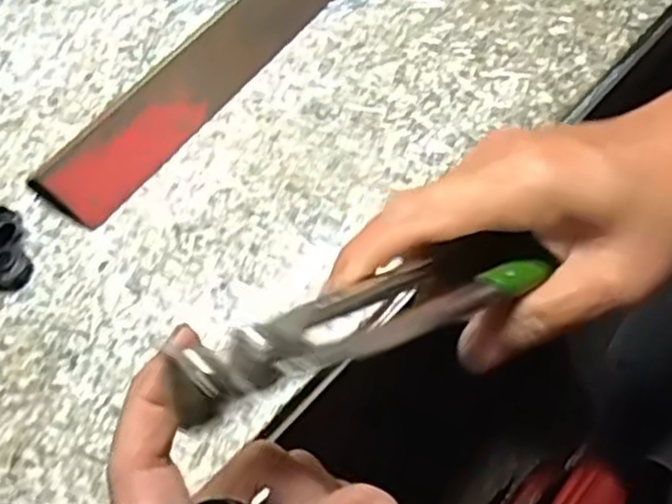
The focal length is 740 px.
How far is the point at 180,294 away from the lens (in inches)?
13.77

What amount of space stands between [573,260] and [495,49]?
0.665 ft

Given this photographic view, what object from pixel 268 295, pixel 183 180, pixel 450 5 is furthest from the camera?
pixel 450 5

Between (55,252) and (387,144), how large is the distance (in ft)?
0.55

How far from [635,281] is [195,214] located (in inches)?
8.48

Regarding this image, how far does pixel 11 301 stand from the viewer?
35.7 cm

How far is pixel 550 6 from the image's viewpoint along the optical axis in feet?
1.36

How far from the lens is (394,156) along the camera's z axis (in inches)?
14.74

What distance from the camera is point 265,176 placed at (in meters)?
0.38

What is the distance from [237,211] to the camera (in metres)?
0.37

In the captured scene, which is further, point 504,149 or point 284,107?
point 284,107

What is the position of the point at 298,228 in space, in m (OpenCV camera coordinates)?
(-0.017, -0.012, 0.361)

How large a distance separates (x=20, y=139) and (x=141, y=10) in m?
0.10

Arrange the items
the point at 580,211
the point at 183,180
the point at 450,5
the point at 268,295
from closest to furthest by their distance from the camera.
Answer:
the point at 580,211 → the point at 268,295 → the point at 183,180 → the point at 450,5

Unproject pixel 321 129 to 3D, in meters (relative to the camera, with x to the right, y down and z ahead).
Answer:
(-0.007, -0.064, 0.388)

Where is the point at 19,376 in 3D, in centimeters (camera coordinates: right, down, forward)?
(-13.5, 5.3, 33.9)

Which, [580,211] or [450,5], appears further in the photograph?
[450,5]

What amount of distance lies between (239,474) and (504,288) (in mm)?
98

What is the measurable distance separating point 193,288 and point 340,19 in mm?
181

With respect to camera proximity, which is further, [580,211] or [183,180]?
[183,180]

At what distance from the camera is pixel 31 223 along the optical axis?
37.6 cm

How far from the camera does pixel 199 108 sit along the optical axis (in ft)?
1.30

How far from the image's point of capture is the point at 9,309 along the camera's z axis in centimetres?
35.5
